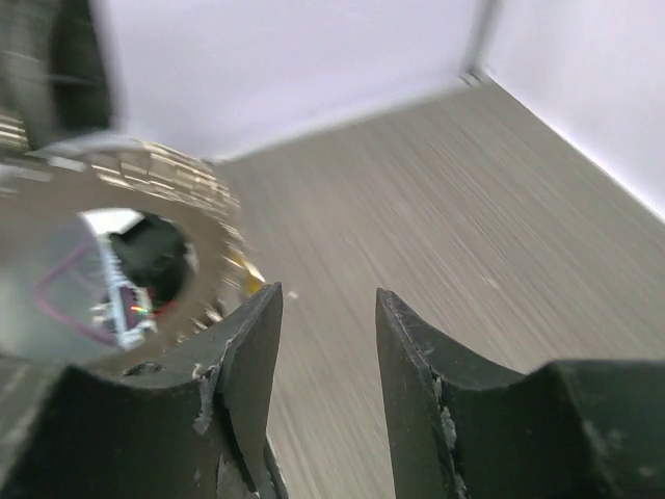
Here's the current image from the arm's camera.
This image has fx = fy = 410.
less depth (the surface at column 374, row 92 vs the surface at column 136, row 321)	the surface at column 136, row 321
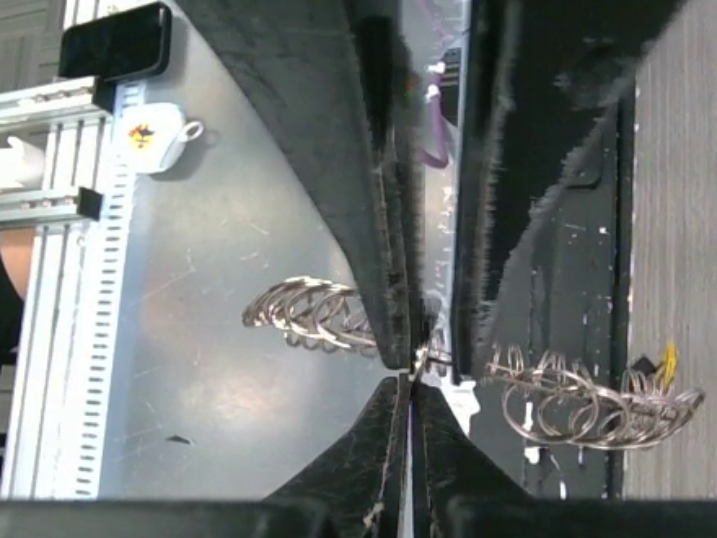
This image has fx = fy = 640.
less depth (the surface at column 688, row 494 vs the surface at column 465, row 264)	the surface at column 465, row 264
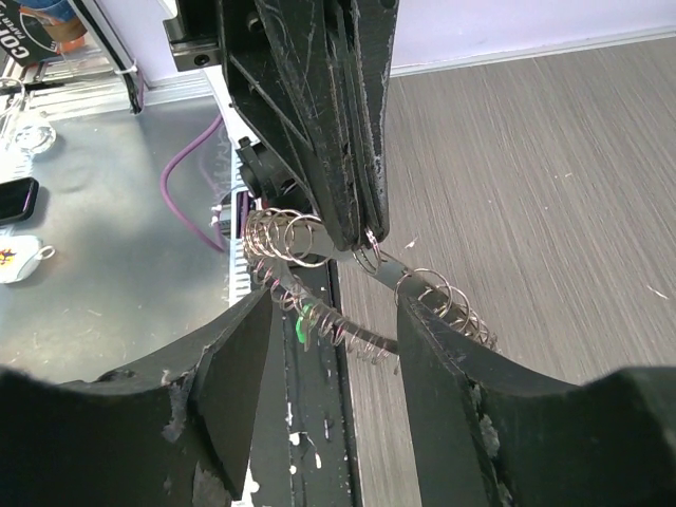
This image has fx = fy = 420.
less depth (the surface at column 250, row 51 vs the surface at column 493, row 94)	the surface at column 250, row 51
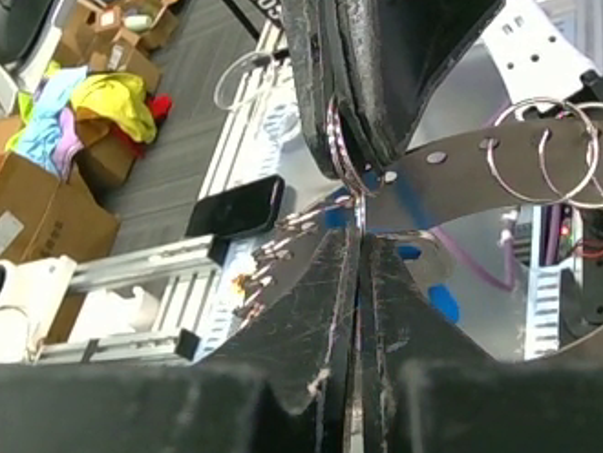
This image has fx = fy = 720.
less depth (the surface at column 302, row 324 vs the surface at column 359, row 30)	the surface at column 302, row 324
